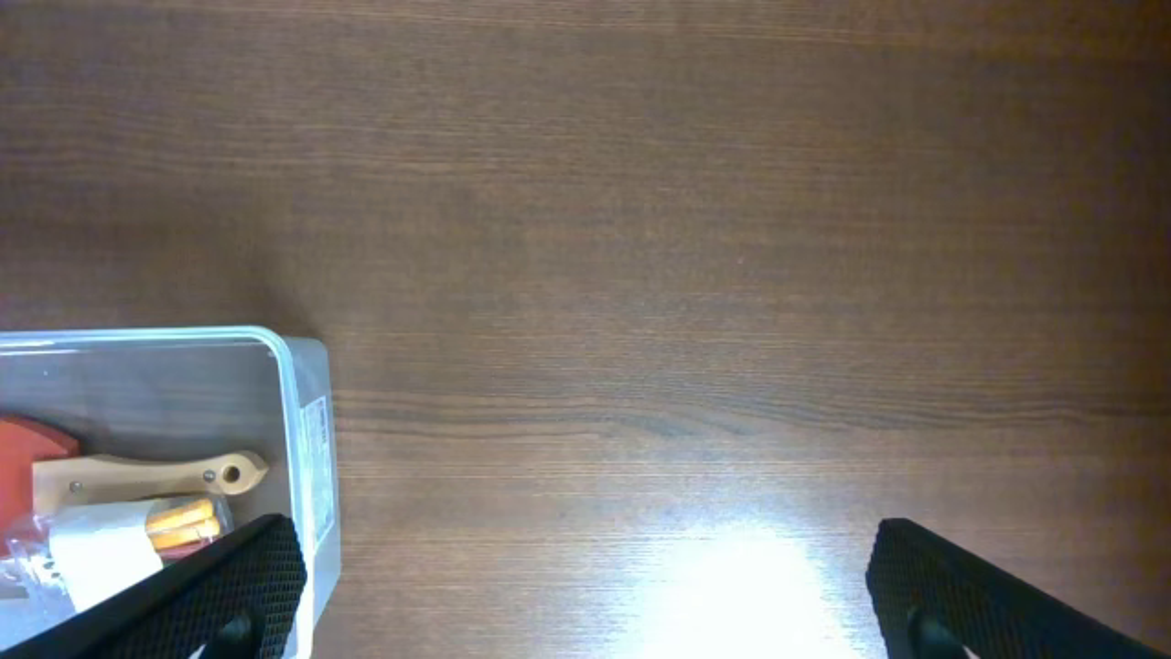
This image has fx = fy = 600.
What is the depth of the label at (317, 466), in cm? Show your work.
True span ≈ 8.0 cm
Endpoints: (313, 402), (322, 541)
Span in the image = √((322 − 313)² + (541 − 402)²) = 139 px
Depth = focal length × true span / span in the image = 600 × 8.0 / 139 = 34.5 cm
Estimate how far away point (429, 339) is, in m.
0.394
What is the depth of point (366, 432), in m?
0.392
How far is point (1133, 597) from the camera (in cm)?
46.1
